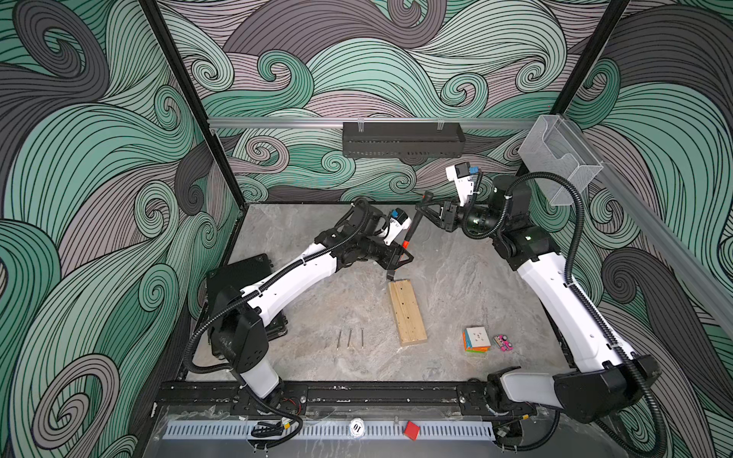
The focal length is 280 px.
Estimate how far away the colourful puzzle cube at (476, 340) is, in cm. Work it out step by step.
True size ≈ 7.9 cm
Edge pixels: (476, 326), (476, 354)
Apparent size = 354 − 326 = 28 px
Depth = focal length × true size ÷ apparent size = 280 × 7.9 ÷ 28 = 79.0 cm
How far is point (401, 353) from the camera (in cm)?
83.3
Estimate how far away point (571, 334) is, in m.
0.434
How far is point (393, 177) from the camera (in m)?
1.184
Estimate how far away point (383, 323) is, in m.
0.894
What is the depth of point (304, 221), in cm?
116.3
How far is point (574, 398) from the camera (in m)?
0.434
